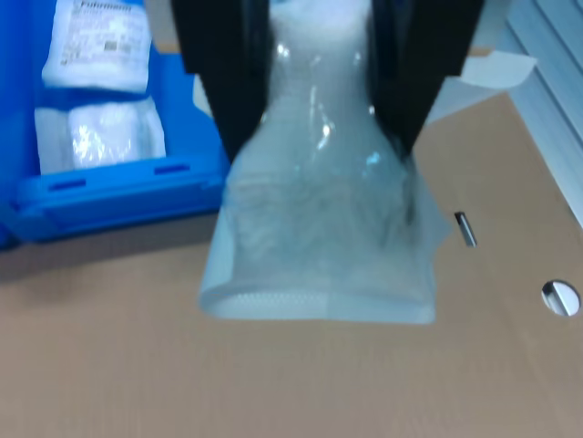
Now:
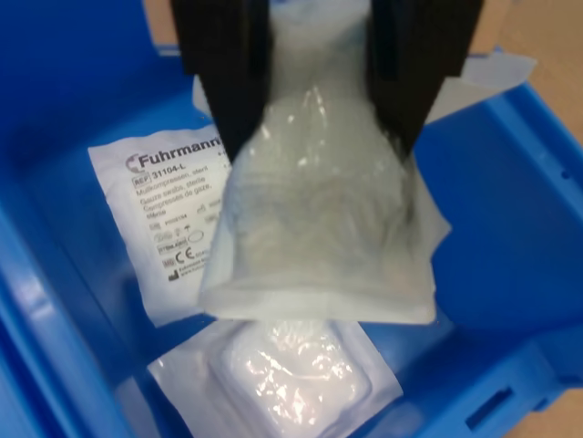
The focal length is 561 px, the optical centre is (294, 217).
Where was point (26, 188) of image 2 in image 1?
[31, 10]
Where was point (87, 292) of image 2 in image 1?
[29, 66]
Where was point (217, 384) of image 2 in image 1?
[65, 131]
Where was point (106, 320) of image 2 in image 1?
[31, 84]
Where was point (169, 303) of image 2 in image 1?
[55, 73]
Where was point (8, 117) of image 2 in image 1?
out of view
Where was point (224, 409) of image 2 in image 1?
[62, 143]
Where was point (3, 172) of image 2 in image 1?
out of view
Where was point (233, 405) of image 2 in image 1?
[66, 142]
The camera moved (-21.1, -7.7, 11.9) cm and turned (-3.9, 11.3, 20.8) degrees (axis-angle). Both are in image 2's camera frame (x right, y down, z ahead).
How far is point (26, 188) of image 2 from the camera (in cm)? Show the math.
In image 1: (31, 10)
Lens distortion: small
Without the rotation = (31, 10) rotated by (3.9, -11.3, -20.8) degrees = (-204, 82)
Parallax in x = -204 - 26 = -230 px
Pixels from centre = -204 - 294 = -498 px
Depth = (focal length * move right - pixels from centre * move ahead) / parallax = (561 * (-21.1) - (-498) * 11.9) / (-230) = (-11837.1 - (-5926.2)) / (-230) = -5910.9 / (-230) = 25.7 cm
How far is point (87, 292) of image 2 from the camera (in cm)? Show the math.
In image 1: (29, 66)
Lens distortion: small
Without the rotation = (29, 66) rotated by (3.9, -11.3, -20.8) degrees = (-178, 144)
Parallax in x = -178 - 87 = -265 px
Pixels from centre = -178 - 294 = -472 px
Depth = (focal length * move right - pixels from centre * move ahead) / parallax = (561 * (-21.1) - (-472) * 11.9) / (-265) = (-11837.1 - (-5616.8)) / (-265) = -6220.3 / (-265) = 23.5 cm
